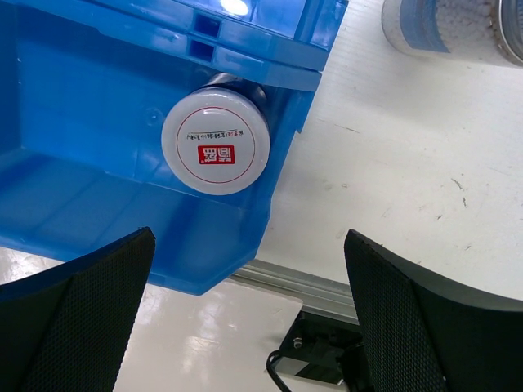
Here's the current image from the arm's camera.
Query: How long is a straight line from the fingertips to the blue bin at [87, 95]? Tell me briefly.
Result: Close to 8.0in.
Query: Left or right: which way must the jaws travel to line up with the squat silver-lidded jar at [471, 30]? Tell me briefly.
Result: Looks like right.
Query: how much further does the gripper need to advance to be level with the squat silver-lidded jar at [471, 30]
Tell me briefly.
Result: 2.3in or so.
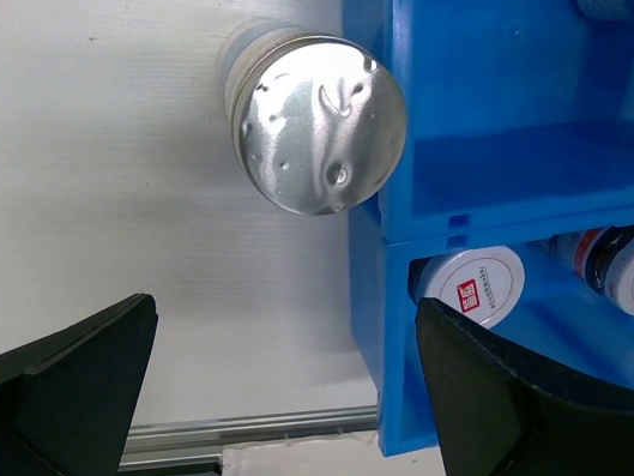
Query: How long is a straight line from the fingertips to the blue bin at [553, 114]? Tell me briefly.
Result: Close to 10.9in.
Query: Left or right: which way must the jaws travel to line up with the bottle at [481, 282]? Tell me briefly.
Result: Looks like right.
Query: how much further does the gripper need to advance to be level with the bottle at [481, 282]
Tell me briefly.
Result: 2.8in or so.
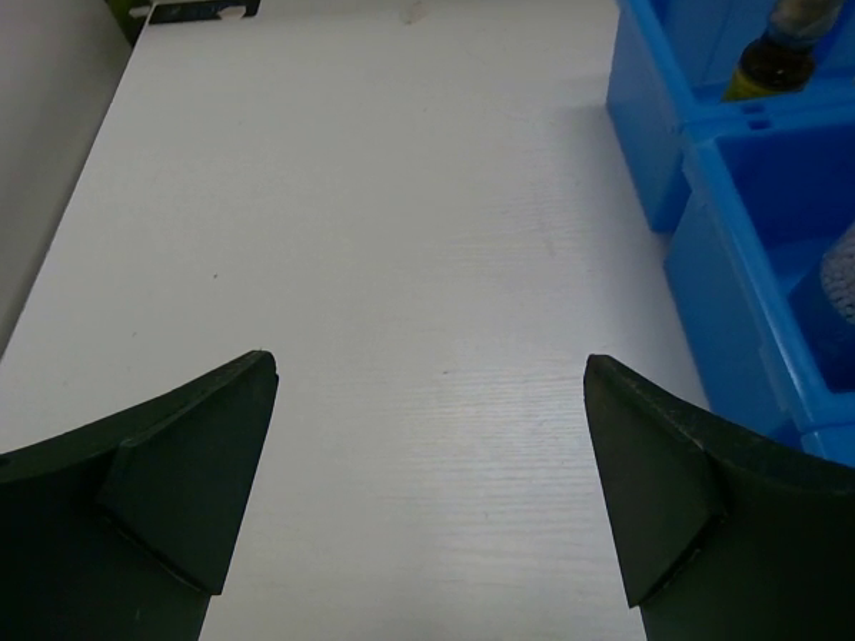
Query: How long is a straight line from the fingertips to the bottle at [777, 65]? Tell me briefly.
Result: Close to 10.2in.
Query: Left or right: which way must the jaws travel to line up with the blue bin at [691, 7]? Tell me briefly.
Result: Looks like right.
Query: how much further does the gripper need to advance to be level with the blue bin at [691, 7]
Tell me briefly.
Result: 12.1in or so.
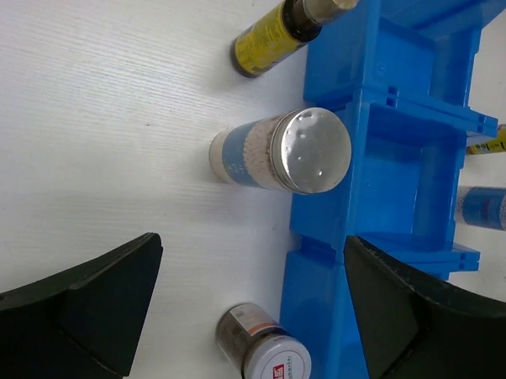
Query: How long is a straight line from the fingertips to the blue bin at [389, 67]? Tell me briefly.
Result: Close to 15.0in.
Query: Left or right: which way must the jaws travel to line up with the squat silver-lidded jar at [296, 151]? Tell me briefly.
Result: Looks like right.
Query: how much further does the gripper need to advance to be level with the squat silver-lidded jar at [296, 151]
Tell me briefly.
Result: 3.1in or so.
